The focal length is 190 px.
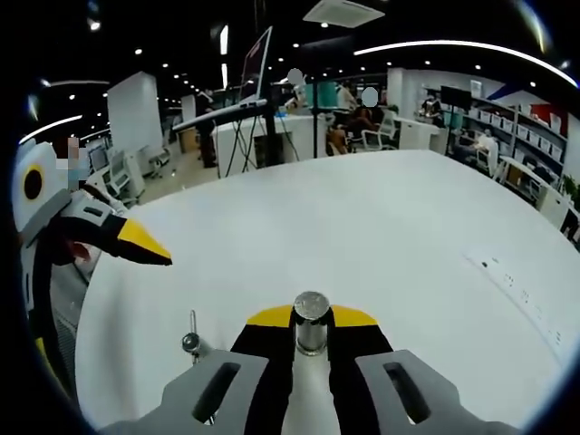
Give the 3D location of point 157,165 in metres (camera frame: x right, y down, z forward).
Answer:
(-2.930, -1.125, 2.916)

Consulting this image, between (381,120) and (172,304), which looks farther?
(381,120)

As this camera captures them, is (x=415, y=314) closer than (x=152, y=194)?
Yes

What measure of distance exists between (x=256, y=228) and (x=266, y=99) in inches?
16.05

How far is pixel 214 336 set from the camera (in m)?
0.134

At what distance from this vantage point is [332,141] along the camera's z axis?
2.054 metres

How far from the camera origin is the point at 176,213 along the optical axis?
1.025ft

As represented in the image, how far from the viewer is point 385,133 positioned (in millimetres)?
3043

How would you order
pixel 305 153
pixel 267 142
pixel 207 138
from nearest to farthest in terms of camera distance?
pixel 267 142
pixel 305 153
pixel 207 138

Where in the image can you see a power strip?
(507,276)

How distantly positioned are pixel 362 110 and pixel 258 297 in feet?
8.320

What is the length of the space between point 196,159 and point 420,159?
14.078ft

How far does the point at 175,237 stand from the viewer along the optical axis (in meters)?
0.251

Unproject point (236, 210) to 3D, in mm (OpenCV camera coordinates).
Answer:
(-110, -18, 307)

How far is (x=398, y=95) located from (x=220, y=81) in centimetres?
484.3

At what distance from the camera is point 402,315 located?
144 mm

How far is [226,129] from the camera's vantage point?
1.583 meters

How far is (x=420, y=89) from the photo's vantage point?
3619 millimetres
